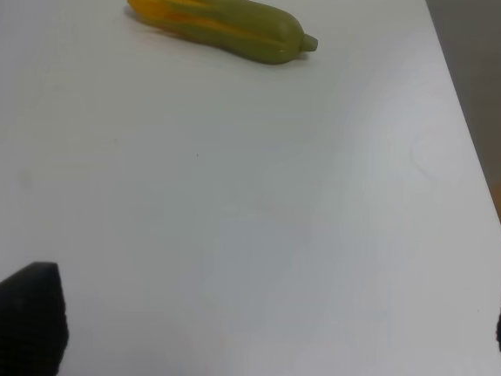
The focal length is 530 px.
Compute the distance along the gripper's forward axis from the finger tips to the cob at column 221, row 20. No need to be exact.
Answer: 44 centimeters.
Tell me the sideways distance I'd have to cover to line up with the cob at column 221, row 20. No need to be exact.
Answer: 4 centimeters left.
